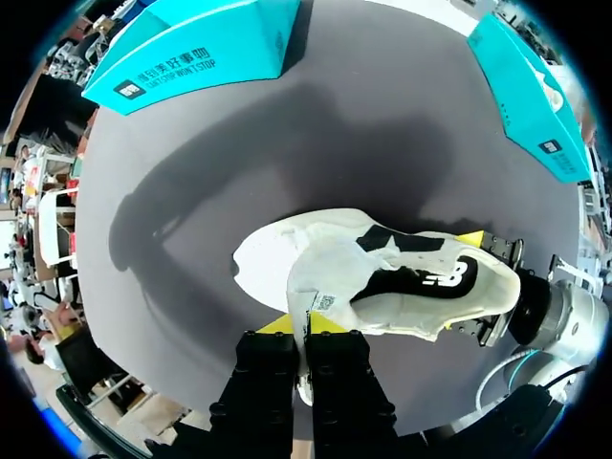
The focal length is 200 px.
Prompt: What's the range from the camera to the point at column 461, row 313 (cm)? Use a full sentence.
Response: Relative to the camera, the point at column 461, row 313 sits at a depth of 14.6 centimetres.

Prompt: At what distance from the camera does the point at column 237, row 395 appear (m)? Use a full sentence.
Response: From the lens, the point at column 237, row 395 is about 0.052 metres away.

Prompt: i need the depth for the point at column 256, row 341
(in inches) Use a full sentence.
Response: The point at column 256, row 341 has a depth from the camera of 3.3 inches.

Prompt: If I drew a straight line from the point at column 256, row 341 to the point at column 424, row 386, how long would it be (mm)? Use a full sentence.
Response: The direct distance between the point at column 256, row 341 and the point at column 424, row 386 works out to 343 millimetres.

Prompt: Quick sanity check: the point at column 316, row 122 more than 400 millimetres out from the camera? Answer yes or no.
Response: No.

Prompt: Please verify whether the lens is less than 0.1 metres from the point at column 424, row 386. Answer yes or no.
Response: No.

